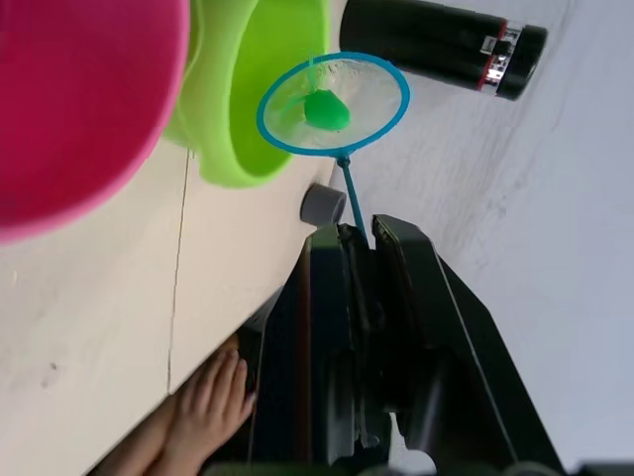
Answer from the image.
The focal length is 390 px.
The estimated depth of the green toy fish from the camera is 191 mm.
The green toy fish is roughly 22 mm across.
